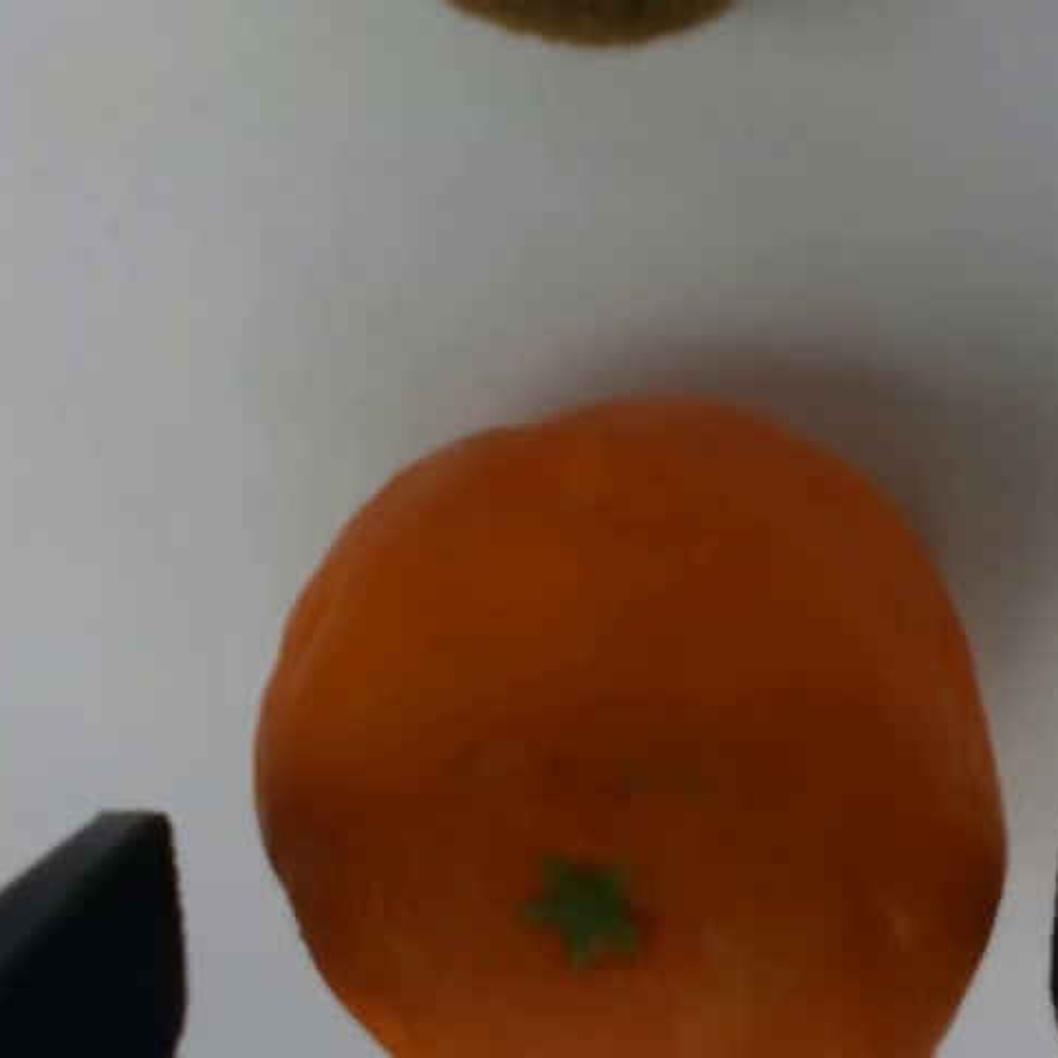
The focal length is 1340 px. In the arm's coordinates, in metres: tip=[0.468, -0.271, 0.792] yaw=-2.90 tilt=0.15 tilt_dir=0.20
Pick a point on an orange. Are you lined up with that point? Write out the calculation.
Orange: pixel (633, 730)
Going straight down, the gripper lands at: (611, 866)
Gap right in the image ≈ 0.001 m
Gap up in the image ≈ 0.013 m
Image right, in the arm's axes = (cos(yaw), sin(yaw)) = (cos(-2.90), sin(-2.90)) = (-0.971, -0.239)
Image up, in the arm's axes = (-sin(yaw), cos(yaw)) = (0.239, -0.971)
Move = gap right * image right + gap up * image up = 0.001 * (-0.971, -0.239) + 0.013 * (0.239, -0.971) = (0.002, -0.013) m
Goal = tip + move = (0.468, -0.271) + (0.002, -0.013) = (0.470, -0.284) m
Length of the move = sqrt(0.002^2 + (-0.013)^2) = 0.013 m
Lined up (within 0.02 m)? 0.013 < 0.02, so yes
